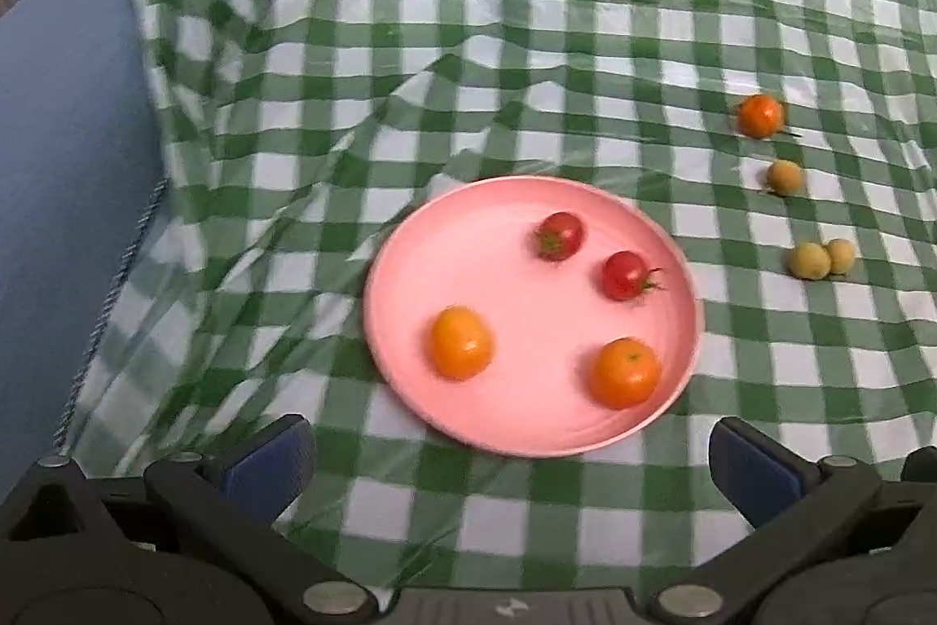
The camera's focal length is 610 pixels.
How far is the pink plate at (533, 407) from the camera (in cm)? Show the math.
True size: about 19.7 cm
Edges: (364, 306), (702, 327)
Size in pixels = sqrt((702 - 364)^2 + (327 - 306)^2) = 339 px
Distance from the camera = focal length * true size / size in pixels = 610 * 19.7 / 339 = 35.4 cm
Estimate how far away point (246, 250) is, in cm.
36.3
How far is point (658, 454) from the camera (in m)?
0.321
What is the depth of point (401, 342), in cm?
34.2
